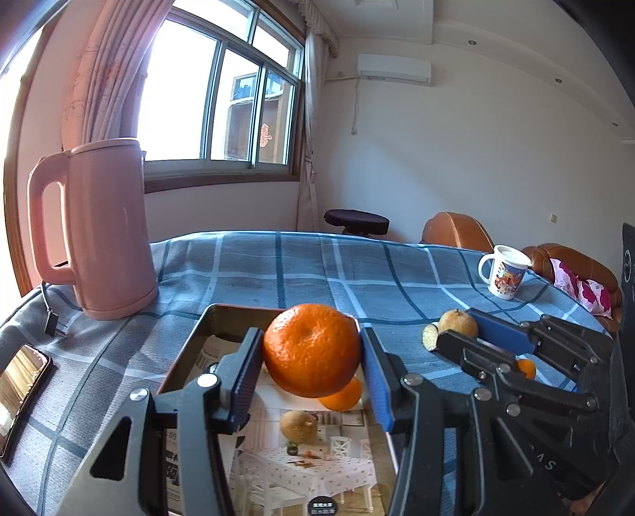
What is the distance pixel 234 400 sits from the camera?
0.230 feet

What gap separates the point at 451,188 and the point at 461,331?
254.1 cm

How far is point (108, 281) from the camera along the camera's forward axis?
0.231 m

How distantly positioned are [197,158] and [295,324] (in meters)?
1.486

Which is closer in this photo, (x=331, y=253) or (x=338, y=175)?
(x=331, y=253)

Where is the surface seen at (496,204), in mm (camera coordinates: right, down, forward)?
(1962, -710, 1926)

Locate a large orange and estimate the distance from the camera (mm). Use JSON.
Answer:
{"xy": [312, 350], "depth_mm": 98}

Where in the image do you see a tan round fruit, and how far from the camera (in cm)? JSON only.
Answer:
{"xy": [299, 427], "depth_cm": 14.1}

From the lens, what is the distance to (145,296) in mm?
281

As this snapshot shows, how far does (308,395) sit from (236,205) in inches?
64.58

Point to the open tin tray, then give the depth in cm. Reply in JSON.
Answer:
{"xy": [223, 318], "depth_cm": 23.7}

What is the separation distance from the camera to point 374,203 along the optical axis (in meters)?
2.446

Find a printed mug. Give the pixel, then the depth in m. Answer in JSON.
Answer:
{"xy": [504, 276], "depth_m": 0.393}

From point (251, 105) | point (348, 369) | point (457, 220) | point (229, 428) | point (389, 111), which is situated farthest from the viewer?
point (389, 111)

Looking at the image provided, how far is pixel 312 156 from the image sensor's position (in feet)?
7.563

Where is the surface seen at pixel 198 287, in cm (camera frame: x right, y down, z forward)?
(-16.4, 2.3, 33.0)

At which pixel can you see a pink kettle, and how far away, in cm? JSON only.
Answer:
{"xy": [106, 230], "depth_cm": 21.9}

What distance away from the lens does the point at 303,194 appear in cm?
238.7

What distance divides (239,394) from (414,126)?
269.9 cm

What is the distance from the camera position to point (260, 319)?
0.783 feet

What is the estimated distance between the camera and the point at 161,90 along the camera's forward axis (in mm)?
794

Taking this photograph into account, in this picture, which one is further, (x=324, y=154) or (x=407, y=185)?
(x=324, y=154)
